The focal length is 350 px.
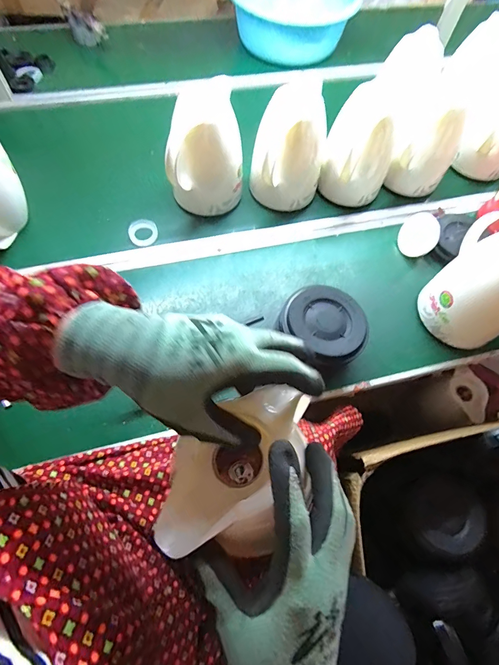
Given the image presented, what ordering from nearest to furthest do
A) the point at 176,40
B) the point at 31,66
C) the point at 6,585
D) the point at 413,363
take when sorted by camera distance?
the point at 6,585 < the point at 413,363 < the point at 31,66 < the point at 176,40

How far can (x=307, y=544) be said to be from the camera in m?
0.224

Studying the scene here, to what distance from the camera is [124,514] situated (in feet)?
1.312

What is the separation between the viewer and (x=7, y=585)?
21.4cm

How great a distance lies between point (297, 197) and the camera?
74.5 cm

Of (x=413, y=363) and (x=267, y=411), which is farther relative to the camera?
(x=413, y=363)

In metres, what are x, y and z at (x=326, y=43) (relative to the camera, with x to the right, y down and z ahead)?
(0.223, -0.833, 1.011)

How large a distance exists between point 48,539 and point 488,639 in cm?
88.5

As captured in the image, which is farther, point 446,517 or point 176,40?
point 176,40

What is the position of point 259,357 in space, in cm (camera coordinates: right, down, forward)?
(0.7, 1.8, 25.3)

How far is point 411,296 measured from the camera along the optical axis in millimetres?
705

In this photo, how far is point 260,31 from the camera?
927 mm

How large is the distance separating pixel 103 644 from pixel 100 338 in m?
0.203

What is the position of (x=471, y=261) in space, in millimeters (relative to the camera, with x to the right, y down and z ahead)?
(372, -120, 589)

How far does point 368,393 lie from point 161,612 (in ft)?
2.466

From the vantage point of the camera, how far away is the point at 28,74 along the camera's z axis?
786mm

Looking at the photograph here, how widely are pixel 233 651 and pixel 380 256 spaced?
0.709 metres

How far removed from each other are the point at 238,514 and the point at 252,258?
54.5 centimetres

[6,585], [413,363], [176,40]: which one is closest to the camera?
[6,585]

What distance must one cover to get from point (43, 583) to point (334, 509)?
7.95 inches

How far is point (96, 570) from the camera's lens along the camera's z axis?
0.891 feet

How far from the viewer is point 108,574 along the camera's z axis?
277mm

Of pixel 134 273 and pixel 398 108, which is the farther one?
pixel 398 108
